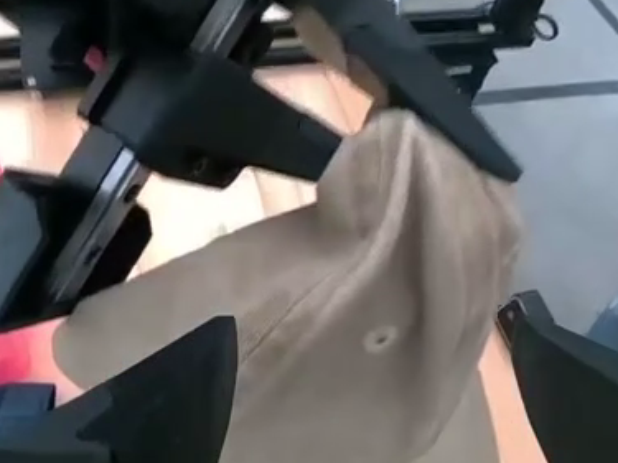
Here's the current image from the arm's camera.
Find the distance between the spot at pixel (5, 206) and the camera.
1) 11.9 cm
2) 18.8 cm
1
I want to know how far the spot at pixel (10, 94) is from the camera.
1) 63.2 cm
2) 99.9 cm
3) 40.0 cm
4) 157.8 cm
1
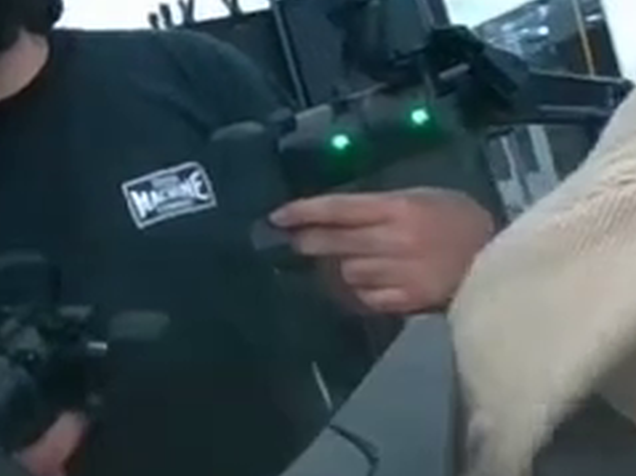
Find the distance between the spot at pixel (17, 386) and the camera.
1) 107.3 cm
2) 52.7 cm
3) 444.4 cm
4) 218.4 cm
2
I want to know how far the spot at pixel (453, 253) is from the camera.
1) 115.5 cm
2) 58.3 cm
2
